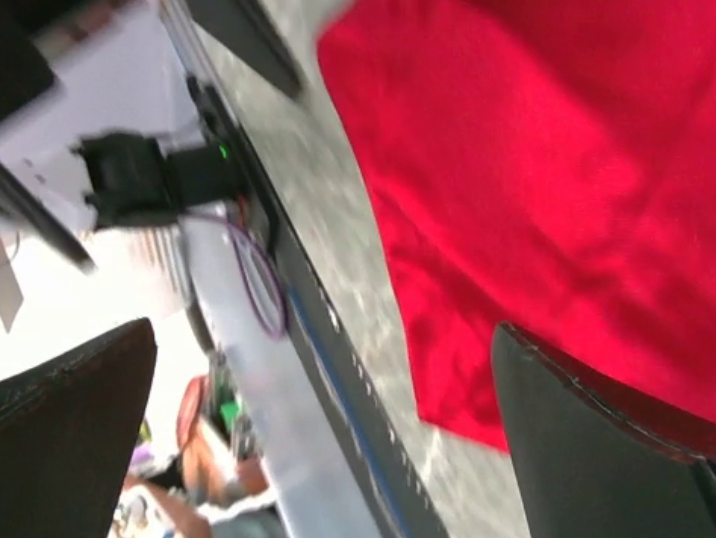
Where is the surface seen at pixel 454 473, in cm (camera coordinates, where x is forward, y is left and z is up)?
(35.3, -5.7, -12.0)

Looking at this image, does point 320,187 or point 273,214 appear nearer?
point 320,187

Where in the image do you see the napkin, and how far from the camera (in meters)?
(603,129), 0.193 meters

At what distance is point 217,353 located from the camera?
39.98 inches

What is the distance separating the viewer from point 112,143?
51.8cm

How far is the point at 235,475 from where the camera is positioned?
3.451 ft

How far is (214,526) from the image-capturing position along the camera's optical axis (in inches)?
42.83

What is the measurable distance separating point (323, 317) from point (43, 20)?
0.324m

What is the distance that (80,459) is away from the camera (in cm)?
10.8

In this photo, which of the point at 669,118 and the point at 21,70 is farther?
the point at 21,70

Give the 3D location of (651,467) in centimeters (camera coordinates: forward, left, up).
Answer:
(7.4, -3.6, -2.4)

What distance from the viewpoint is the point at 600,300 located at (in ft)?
0.700

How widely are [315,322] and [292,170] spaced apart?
5.17 inches

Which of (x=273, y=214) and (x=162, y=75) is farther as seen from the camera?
(x=162, y=75)

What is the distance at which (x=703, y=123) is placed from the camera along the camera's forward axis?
163 mm

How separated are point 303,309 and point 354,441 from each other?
4.83 inches

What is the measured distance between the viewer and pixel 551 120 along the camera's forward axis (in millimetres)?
211

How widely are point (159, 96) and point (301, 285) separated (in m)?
0.479
